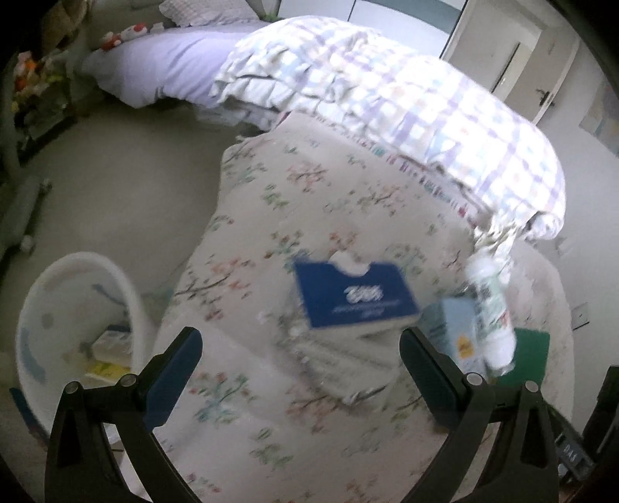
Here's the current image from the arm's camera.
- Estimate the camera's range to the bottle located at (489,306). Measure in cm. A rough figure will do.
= 15
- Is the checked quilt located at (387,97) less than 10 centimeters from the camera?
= No.
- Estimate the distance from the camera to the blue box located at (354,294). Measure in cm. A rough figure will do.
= 14
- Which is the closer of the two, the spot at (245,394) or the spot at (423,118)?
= spot at (245,394)
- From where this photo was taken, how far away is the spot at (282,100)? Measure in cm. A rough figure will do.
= 31
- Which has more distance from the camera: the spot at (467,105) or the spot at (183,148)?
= spot at (183,148)
